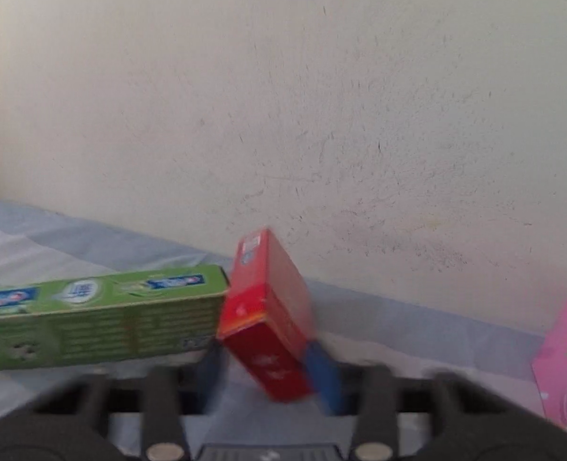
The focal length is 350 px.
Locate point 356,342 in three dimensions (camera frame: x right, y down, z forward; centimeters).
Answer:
(4.8, 7.1, 21.7)

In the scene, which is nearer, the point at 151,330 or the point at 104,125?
the point at 151,330

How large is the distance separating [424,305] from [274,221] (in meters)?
0.130

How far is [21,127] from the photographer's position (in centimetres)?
26.9

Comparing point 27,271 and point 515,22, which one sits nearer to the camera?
point 515,22

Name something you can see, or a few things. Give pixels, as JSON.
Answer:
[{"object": "small red box", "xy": [273, 314]}]

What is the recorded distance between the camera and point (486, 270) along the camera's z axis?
226 mm

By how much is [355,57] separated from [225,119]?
0.308 feet

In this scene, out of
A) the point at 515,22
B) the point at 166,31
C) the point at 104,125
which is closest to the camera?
the point at 515,22

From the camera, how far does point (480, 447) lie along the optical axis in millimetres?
49

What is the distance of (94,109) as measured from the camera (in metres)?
0.244

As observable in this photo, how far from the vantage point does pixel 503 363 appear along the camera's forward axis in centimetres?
20.7

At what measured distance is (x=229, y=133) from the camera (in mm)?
231

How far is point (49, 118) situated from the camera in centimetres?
25.8

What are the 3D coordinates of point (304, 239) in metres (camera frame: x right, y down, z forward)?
(0.015, 0.007, 0.253)

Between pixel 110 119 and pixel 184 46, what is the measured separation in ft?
0.282

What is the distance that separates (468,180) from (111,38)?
27.0cm

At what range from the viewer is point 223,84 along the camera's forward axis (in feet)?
0.710
